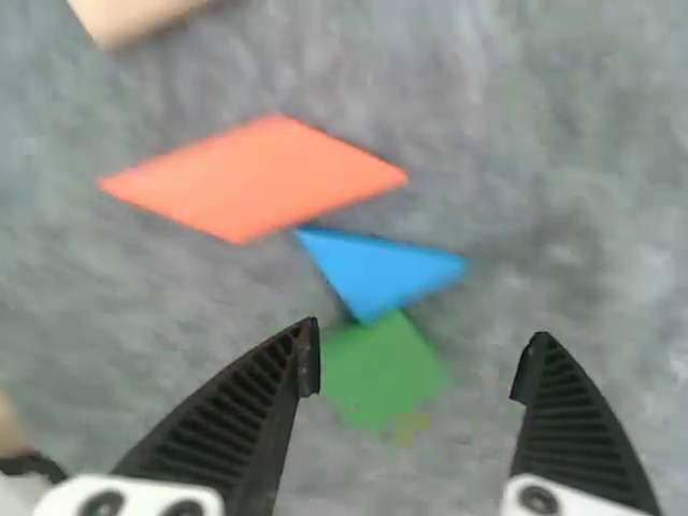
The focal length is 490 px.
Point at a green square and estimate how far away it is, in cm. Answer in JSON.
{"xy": [383, 372], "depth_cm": 15.5}
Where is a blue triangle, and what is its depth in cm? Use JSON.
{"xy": [383, 275], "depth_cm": 14.4}
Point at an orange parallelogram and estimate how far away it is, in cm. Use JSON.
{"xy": [253, 177], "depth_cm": 12.8}
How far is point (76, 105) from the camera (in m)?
0.120
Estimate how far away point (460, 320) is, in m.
0.163
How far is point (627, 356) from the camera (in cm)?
18.1
